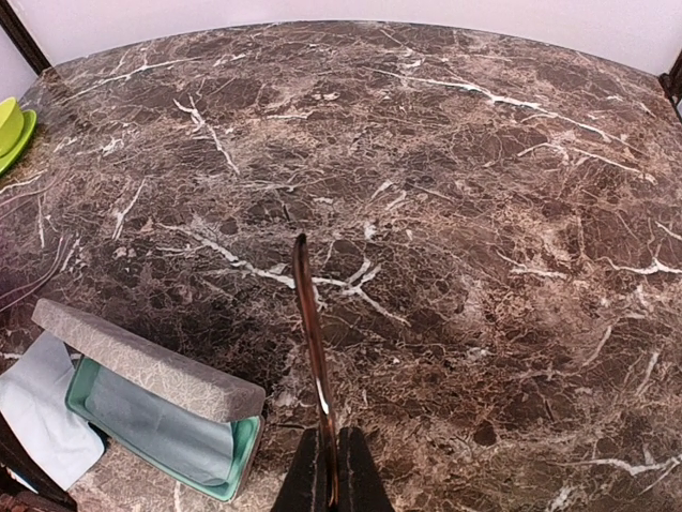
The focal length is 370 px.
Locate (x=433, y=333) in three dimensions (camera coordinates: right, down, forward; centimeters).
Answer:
(6.3, 5.3, 24.1)

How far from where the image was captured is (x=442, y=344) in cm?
23.7

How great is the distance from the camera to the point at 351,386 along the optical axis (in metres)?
0.230

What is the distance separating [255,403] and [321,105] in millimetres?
283

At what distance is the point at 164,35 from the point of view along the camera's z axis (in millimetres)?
488

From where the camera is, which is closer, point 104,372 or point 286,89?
point 104,372

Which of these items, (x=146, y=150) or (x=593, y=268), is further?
(x=146, y=150)

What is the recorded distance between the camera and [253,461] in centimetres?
20.8

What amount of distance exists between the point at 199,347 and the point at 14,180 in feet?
1.379

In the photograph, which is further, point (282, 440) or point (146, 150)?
point (146, 150)

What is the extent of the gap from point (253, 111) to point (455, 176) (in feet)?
0.699

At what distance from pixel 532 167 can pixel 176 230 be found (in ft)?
1.055

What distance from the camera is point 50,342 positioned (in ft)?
0.851

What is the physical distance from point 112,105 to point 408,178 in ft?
1.324

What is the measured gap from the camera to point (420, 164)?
0.304 metres

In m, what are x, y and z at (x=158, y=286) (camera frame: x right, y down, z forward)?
(-0.149, 0.025, 0.275)

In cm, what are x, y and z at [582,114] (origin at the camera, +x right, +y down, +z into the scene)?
(26.6, -15.5, 32.3)

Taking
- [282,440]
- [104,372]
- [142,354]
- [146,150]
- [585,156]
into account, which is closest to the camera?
[142,354]

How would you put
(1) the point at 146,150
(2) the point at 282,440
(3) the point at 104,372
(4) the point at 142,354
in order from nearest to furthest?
(4) the point at 142,354, (2) the point at 282,440, (3) the point at 104,372, (1) the point at 146,150

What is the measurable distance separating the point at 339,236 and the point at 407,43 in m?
0.278

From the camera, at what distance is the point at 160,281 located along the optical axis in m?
0.277

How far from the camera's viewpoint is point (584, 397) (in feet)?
0.680

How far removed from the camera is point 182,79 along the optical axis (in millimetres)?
402
